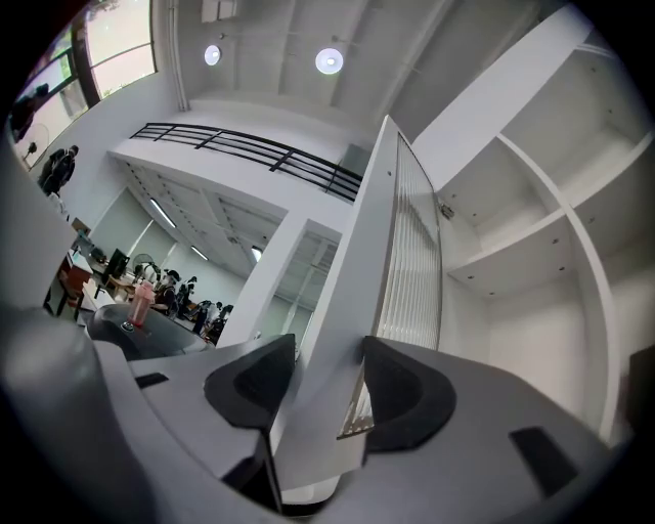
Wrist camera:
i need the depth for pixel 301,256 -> The depth is 2.68 metres.
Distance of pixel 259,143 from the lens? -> I'd say 2.14 metres.
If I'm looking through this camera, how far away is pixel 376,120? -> Pixel 376,120 sits about 2.74 metres away.
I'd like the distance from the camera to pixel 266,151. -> It's 2.09 metres away.
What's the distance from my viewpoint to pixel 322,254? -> The depth is 2.27 metres.
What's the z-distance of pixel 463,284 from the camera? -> 0.31 metres, roughly.
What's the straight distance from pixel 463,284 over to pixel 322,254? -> Approximately 2.01 metres.
